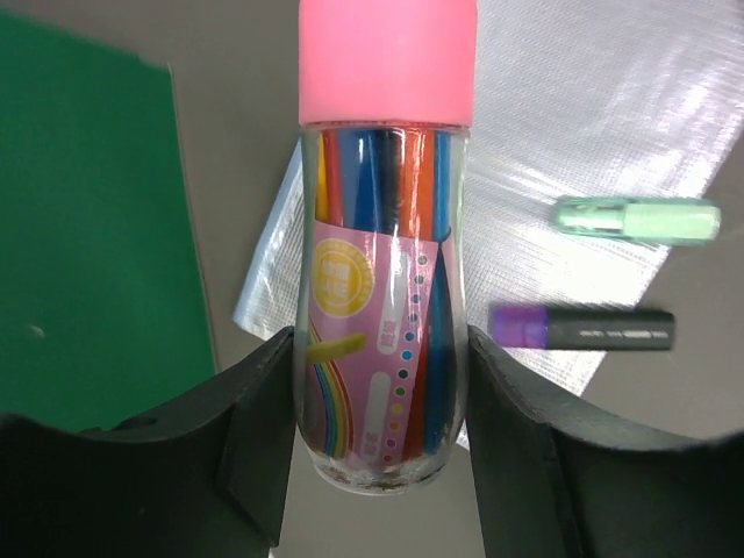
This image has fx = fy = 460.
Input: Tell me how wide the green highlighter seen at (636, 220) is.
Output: 2.6 cm.
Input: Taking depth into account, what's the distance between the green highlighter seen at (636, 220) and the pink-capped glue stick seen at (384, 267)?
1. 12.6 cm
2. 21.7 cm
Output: 2.
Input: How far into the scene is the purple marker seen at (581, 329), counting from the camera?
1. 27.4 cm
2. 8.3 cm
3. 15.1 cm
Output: 1.
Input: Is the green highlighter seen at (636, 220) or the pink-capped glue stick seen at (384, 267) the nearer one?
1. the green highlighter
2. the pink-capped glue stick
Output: 2.
